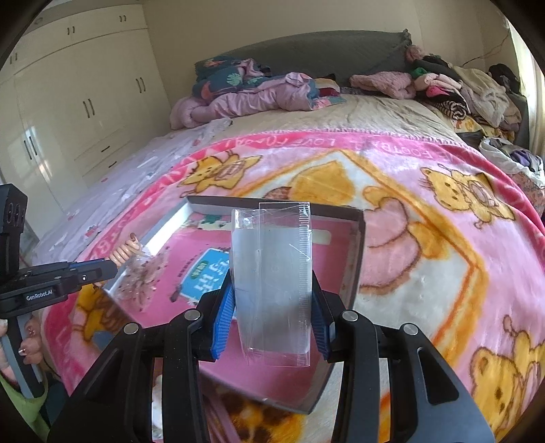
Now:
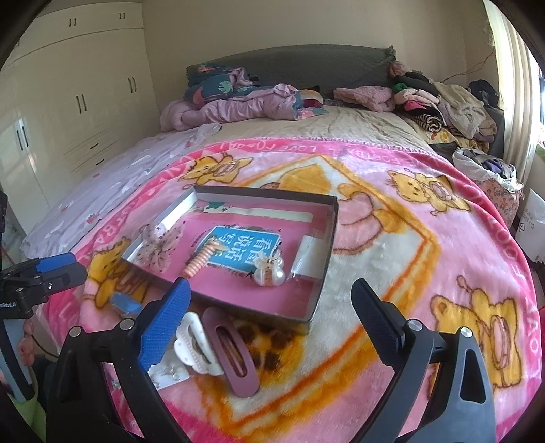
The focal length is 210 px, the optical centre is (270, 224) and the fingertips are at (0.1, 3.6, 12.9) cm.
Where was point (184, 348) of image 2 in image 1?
[159, 412]
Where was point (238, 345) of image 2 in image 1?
[220, 416]
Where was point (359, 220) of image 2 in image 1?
[391, 240]
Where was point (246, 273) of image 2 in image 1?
[239, 321]
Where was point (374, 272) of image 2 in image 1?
[409, 321]
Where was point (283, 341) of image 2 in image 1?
[277, 417]
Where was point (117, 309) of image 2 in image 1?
[97, 349]
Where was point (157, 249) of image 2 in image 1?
[140, 280]
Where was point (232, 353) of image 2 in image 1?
[214, 425]
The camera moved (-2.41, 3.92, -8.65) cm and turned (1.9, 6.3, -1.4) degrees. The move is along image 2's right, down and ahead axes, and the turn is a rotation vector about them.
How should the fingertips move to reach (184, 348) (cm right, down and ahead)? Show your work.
Match in image 1: (159, 412)
Lens distortion: too large to triangulate
Estimated depth ≈ 17.7 cm
Right of the camera ≈ -9.0 cm
Down from the camera ≈ 12.9 cm
Offset = (right, down, depth) - fingertips = (-9.0, 12.9, 17.7) - (0.1, 3.6, 12.9) = (-9.1, 9.3, 4.8) cm
Between the fingers? no
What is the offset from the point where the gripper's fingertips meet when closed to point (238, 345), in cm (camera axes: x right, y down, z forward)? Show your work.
Match in image 1: (220, 416)
Lens distortion: too large to triangulate
Estimated depth ≈ 18.8 cm
Right of the camera ≈ -3.3 cm
Down from the camera ≈ 12.4 cm
Offset = (right, down, depth) - fingertips = (-3.3, 12.4, 18.8) - (0.1, 3.6, 12.9) = (-3.4, 8.8, 5.9) cm
Between the fingers? no
